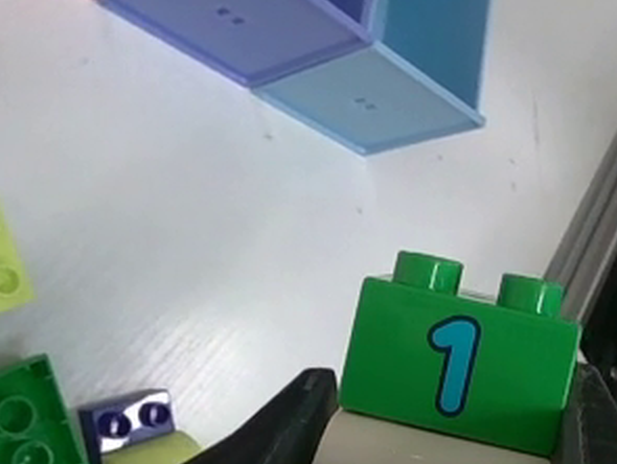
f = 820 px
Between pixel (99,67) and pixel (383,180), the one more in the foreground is pixel (99,67).
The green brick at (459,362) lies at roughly 11 cm from the camera.
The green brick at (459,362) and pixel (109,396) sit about 22 cm from each other.
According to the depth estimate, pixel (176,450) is 30 cm from the camera.
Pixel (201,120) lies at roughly 35 cm from the camera.
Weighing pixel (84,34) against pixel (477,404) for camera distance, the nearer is pixel (477,404).
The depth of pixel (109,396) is 31 cm.
